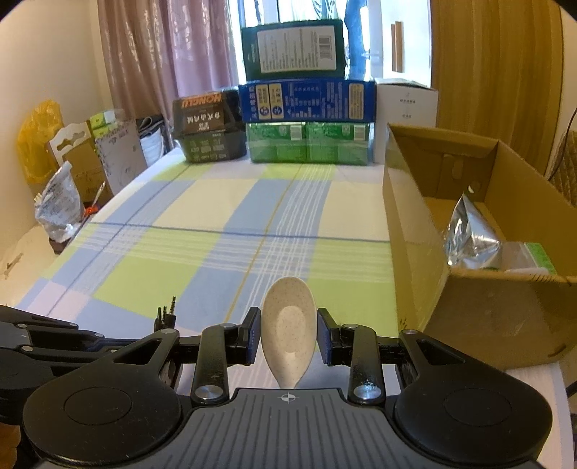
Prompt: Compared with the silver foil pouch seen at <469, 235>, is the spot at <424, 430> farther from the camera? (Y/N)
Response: N.

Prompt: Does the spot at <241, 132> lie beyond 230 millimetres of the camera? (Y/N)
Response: Y.

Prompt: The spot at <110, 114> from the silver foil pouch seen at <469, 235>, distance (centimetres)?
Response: Somewhere around 162.8 centimetres.

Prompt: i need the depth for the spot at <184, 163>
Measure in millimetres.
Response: Roughly 642 millimetres.

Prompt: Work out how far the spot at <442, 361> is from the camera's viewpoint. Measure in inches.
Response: It's roughly 2.8 inches from the lens.

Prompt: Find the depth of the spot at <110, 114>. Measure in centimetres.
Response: It's roughly 110.7 centimetres from the lens.

